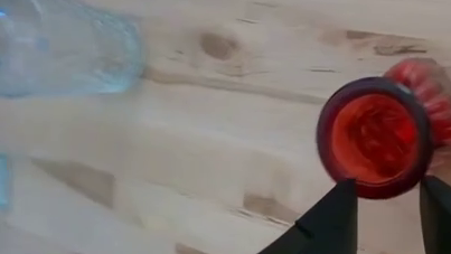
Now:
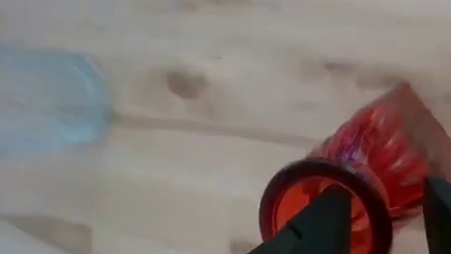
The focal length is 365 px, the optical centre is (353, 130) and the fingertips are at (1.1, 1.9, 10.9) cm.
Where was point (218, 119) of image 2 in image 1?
[246, 78]
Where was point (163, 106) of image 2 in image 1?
[195, 65]
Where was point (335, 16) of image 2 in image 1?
out of view
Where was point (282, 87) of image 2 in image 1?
[307, 52]
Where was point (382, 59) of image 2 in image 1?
[399, 32]
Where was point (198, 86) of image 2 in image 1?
[229, 48]
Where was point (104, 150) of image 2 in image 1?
[135, 103]
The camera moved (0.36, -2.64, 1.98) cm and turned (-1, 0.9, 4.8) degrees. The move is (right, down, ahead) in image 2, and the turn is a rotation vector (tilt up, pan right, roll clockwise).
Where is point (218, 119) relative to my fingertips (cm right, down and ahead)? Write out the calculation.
In image 1: (246, 78)
Lens distortion: small
Without the rotation = (246, 78) rotated by (1, -0.9, -4.8) degrees = (235, 81)
Parallax in y = 81 - 119 = -38 px
Pixels from centre = 81 - 130 = -49 px
Depth = (focal length * move down - pixels from centre * move ahead) / parallax = (365 * (-2.64) - (-49) * 1.98) / (-38) = (-963.6 - (-97.02)) / (-38) = -866.58 / (-38) = 22.8 cm
Right of the camera = (x - centre x) * depth / focal length = (218 - 353) * 22.8 / 365 = -8.4 cm
Down from the camera = (y - centre y) * depth / focal length = (119 - 130) * 22.8 / 365 = -0.7 cm
From the fingertips = (right, down, depth) - fingertips = (-8.4, -0.7, 22.8) - (1.1, 1.9, 10.9) = (-9.5, -2.6, 11.9) cm
Between the fingers? no
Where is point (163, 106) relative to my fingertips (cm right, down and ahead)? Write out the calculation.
In image 1: (195, 65)
Lens distortion: small
Without the rotation = (195, 65) rotated by (1, -0.9, -4.8) degrees = (182, 72)
Parallax in y = 72 - 106 = -34 px
Pixels from centre = 72 - 130 = -58 px
Depth = (focal length * move down - pixels from centre * move ahead) / parallax = (365 * (-2.64) - (-58) * 1.98) / (-34) = (-963.6 - (-114.84)) / (-34) = -848.76 / (-34) = 25.0 cm
Right of the camera = (x - centre x) * depth / focal length = (163 - 353) * 25.0 / 365 = -13.0 cm
Down from the camera = (y - centre y) * depth / focal length = (106 - 130) * 25.0 / 365 = -1.6 cm
From the fingertips = (right, down, depth) - fingertips = (-13.0, -1.6, 25.0) - (1.1, 1.9, 10.9) = (-14.1, -3.5, 14.1) cm
Between the fingers? no
